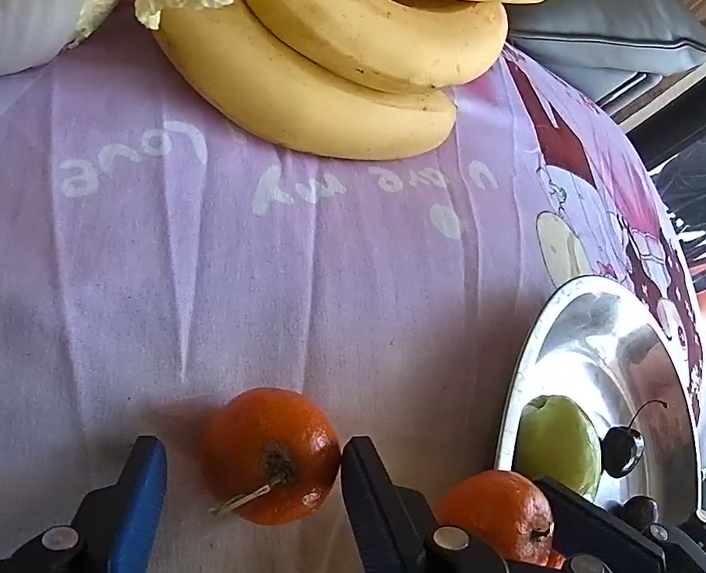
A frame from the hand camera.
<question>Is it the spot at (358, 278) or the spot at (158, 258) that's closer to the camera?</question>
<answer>spot at (158, 258)</answer>
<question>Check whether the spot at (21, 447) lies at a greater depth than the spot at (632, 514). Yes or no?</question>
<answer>No</answer>
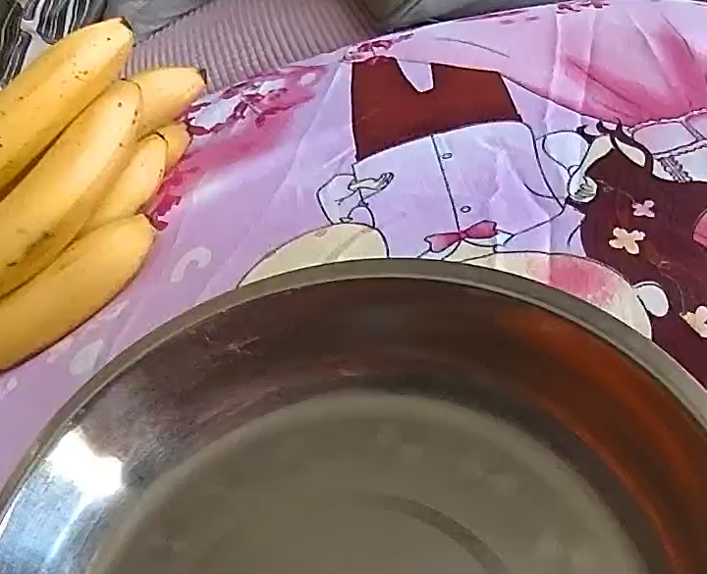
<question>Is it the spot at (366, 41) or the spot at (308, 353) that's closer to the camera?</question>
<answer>spot at (308, 353)</answer>
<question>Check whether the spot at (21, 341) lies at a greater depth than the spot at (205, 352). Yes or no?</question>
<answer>Yes</answer>
